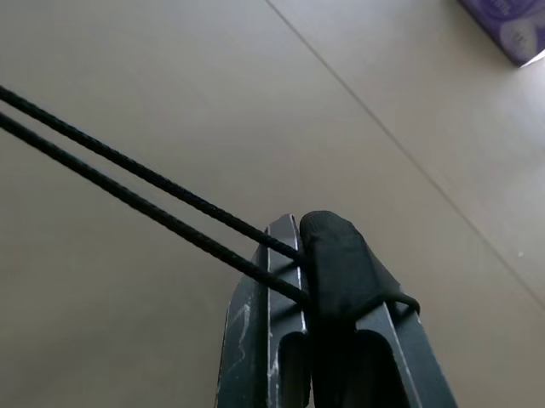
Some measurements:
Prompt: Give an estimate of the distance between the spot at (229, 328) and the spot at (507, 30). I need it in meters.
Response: 0.349 m.

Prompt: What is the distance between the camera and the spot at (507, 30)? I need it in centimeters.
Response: 28.2 cm.

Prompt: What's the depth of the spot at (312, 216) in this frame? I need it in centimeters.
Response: 8.5 cm.

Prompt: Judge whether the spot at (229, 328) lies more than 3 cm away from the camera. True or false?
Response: True.

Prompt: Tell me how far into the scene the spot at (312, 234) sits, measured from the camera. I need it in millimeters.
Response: 76 mm.

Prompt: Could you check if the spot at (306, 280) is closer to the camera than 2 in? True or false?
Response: False.

